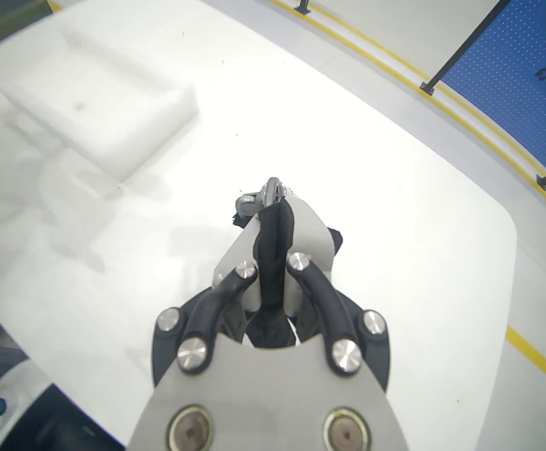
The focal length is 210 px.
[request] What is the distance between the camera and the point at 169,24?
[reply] approx. 0.367 m
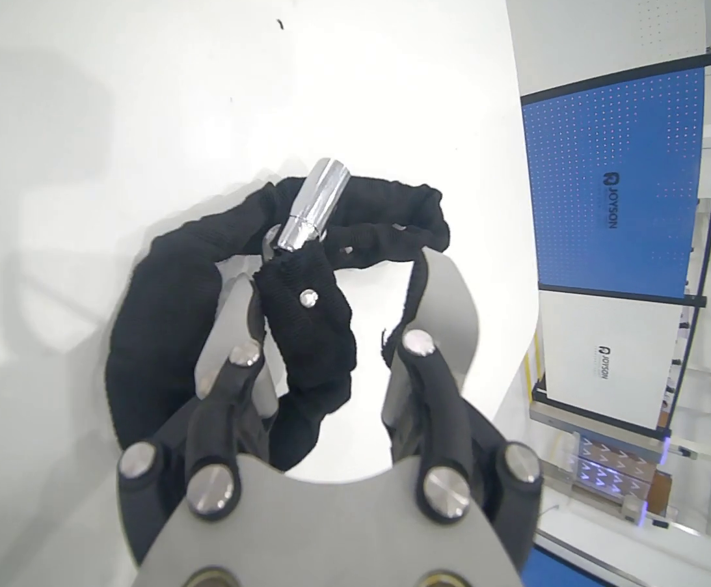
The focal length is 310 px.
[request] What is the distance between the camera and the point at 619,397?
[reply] approx. 2.667 m
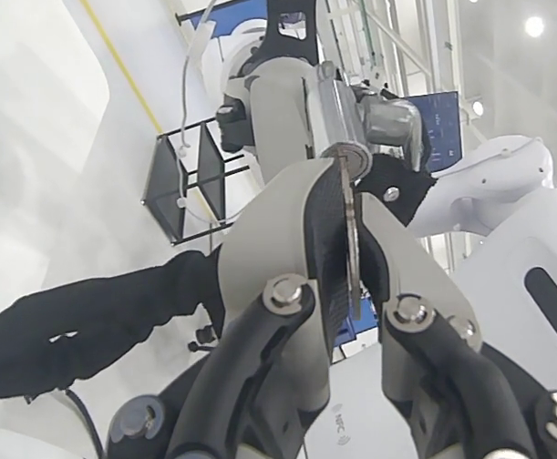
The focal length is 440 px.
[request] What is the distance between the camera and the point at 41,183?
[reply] approx. 0.419 m
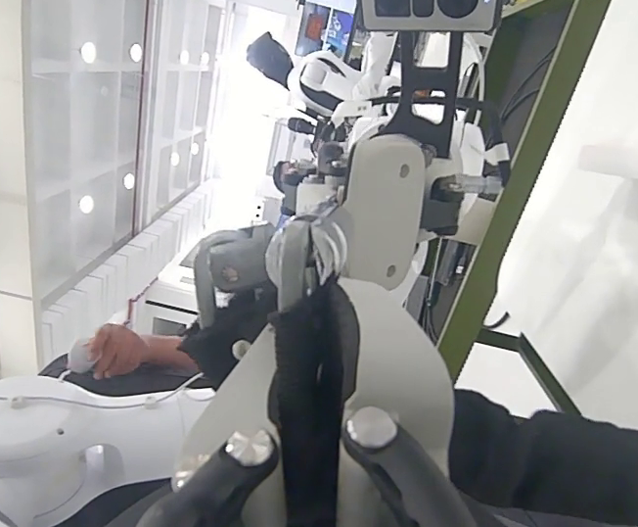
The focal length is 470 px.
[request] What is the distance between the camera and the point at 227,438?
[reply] approx. 0.088 m
